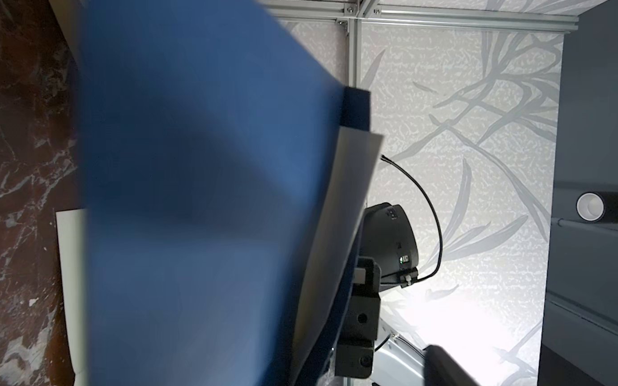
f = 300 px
### Is the spot at (x=290, y=10) or is the spot at (x=23, y=228) the farther one from the camera?
the spot at (x=290, y=10)

### What is the depth value of the spot at (x=397, y=371)?
roughly 357 mm

### Estimate how far from the lens the spot at (x=410, y=190) is.
roughly 808 mm

